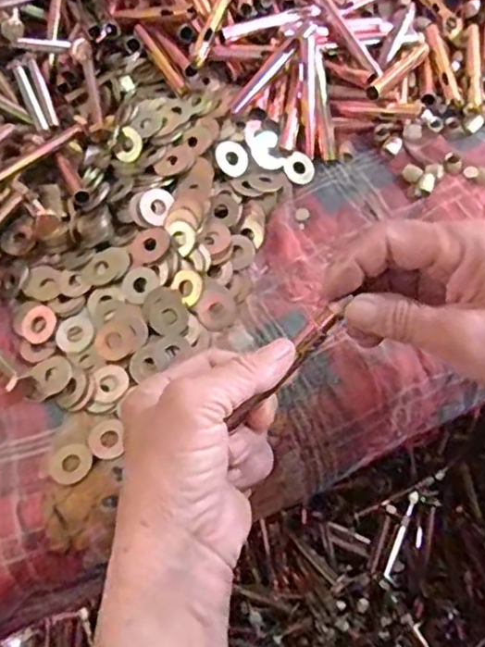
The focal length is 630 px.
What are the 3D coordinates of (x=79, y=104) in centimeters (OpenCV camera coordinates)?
(-13.1, -17.5, 49.7)

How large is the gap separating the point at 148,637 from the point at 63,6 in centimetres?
49.5

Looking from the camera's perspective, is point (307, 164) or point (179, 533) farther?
point (307, 164)

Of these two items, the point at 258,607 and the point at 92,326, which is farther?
the point at 258,607

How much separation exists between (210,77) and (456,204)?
0.205 metres

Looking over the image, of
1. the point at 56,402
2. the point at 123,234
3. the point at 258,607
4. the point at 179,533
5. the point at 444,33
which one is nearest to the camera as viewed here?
the point at 179,533

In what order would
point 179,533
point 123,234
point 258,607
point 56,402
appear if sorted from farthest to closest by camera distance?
point 258,607
point 123,234
point 56,402
point 179,533

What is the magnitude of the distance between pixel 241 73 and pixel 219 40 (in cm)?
2.8

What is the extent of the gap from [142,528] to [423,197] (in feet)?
0.961

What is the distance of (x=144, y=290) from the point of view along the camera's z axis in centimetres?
41.0

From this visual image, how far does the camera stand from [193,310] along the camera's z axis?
1.333ft

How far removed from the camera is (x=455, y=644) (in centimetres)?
59.3

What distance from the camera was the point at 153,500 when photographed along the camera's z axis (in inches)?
10.42

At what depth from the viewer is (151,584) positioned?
255mm

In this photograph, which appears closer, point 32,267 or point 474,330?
point 474,330

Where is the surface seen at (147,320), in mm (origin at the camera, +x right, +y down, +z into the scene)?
(-60, -2, 399)

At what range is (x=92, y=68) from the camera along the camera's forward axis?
48.0cm

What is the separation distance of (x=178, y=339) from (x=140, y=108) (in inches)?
7.21

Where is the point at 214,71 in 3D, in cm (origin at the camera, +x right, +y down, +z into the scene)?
(-2.1, -18.9, 46.4)

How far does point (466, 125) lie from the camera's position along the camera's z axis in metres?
0.452

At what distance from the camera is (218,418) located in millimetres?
275

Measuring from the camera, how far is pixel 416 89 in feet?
1.512

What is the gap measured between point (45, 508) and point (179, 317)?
5.24 inches
